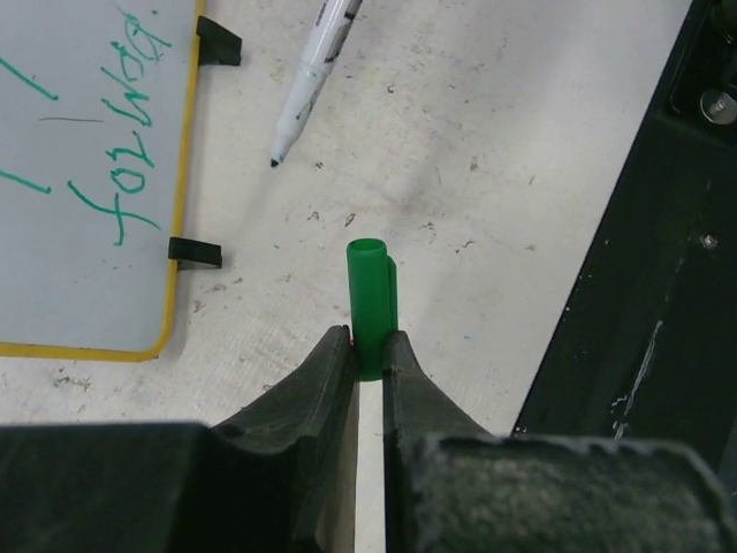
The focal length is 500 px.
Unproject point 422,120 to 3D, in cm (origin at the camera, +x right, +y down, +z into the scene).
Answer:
(3.9, -11.2, 35.7)

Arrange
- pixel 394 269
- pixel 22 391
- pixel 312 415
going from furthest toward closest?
1. pixel 22 391
2. pixel 394 269
3. pixel 312 415

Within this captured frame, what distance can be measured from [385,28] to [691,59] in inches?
9.34

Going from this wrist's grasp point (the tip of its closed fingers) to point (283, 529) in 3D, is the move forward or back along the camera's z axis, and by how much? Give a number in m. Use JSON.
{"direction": "back", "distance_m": 0.092}

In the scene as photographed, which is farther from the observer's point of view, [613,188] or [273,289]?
[613,188]

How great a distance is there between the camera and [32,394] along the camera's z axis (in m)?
0.307

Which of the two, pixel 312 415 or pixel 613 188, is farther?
pixel 613 188

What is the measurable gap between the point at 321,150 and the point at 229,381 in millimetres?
166

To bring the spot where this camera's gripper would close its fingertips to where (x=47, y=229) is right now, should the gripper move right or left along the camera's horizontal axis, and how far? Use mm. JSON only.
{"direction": "left", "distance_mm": 154}

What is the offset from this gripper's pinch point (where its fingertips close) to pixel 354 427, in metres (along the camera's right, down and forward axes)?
(-0.004, 0.015, -0.038)

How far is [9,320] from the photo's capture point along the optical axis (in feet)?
0.738

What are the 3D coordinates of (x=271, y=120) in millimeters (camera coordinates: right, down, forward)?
(-67, -109, 352)

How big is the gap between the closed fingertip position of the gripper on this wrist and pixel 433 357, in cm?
18.1

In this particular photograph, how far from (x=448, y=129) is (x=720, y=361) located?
0.248m

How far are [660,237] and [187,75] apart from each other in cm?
34.3

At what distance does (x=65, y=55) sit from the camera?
0.257m

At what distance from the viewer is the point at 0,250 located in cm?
22.4

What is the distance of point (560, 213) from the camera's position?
34.7 centimetres

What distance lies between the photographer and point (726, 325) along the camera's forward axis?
33.4cm

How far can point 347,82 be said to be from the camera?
361 mm

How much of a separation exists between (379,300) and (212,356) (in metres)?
0.210

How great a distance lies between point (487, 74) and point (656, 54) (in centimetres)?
13.9

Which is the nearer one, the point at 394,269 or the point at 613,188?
the point at 394,269

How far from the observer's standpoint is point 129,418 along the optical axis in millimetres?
307

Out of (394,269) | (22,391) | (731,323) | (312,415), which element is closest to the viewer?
(312,415)

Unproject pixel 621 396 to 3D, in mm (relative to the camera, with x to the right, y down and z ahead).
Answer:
(168, 80, 322)

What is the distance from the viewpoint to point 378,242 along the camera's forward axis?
134mm
